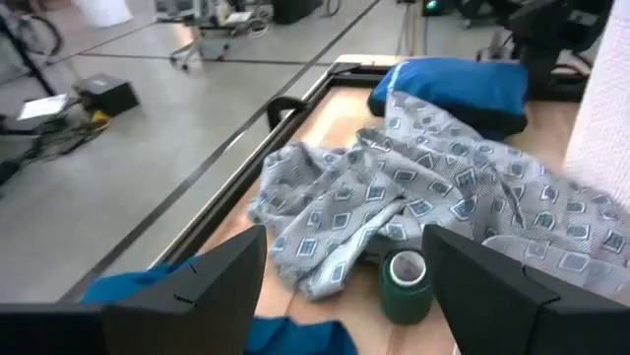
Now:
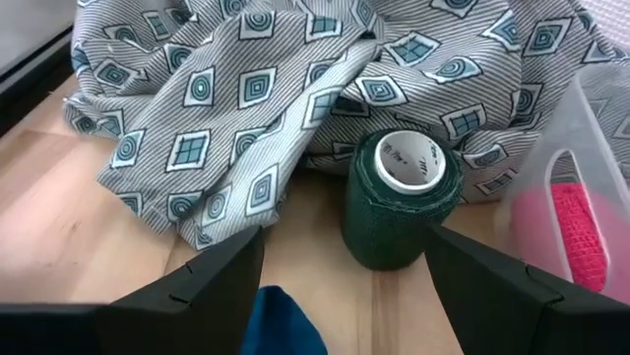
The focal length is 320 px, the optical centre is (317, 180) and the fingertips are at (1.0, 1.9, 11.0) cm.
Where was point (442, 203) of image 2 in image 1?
[418, 292]
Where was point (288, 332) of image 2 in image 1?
[341, 346]
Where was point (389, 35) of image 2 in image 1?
[410, 198]
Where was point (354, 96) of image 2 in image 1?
[384, 233]
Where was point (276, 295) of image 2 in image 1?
[338, 326]
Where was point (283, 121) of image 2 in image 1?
[351, 240]
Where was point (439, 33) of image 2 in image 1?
[433, 201]
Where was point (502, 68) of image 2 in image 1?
[455, 229]
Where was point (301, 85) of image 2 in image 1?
[361, 223]
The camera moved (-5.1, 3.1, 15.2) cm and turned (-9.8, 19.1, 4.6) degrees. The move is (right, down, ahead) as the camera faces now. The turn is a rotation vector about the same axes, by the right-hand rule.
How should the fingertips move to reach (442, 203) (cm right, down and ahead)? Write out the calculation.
Same point in image 1: (418, 292)
Lens distortion: small
Corrected for the turn = (418, 292) rotated by (9.8, -19.1, -4.6) degrees = (312, 226)
Shift in x = 312 - 442 = -130 px
Pixels from centre = 312 - 317 = -5 px
Depth = (focal length × move right - pixels from centre × move ahead) / shift = (320 × (-5.1) - (-5) × 15.2) / (-130) = (-1632 - (-76)) / (-130) = -1556 / (-130) = 12.0 cm
Right of the camera = (x - centre x) × depth / focal length = (442 - 317) × 12.0 / 320 = 4.7 cm
Down from the camera = (y - centre y) × depth / focal length = (203 - 180) × 12.0 / 320 = 0.9 cm
Offset = (right, down, depth) - fingertips = (4.7, 0.9, 12.0) - (1.0, 1.9, 11.0) = (3.7, -1.0, 1.0) cm
Between the fingers? maybe
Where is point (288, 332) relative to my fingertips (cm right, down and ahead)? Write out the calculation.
Same point in image 1: (341, 346)
Lens distortion: small
Corrected for the turn = (341, 346) rotated by (9.8, -19.1, -4.6) degrees = (245, 286)
Shift in y = 286 - 332 = -46 px
Pixels from centre = 286 - 180 = 106 px
Depth = (focal length × move down - pixels from centre × move ahead) / shift = (320 × 3.1 - 106 × 15.2) / (-46) = (992 - 1611.2) / (-46) = -619.2 / (-46) = 13.5 cm
Right of the camera = (x - centre x) × depth / focal length = (288 - 317) × 13.5 / 320 = -1.2 cm
Down from the camera = (y - centre y) × depth / focal length = (332 - 180) × 13.5 / 320 = 6.4 cm
Offset = (right, down, depth) - fingertips = (-1.2, 6.4, 13.5) - (1.0, 1.9, 11.0) = (-2.2, 4.5, 2.5) cm
Between the fingers? no
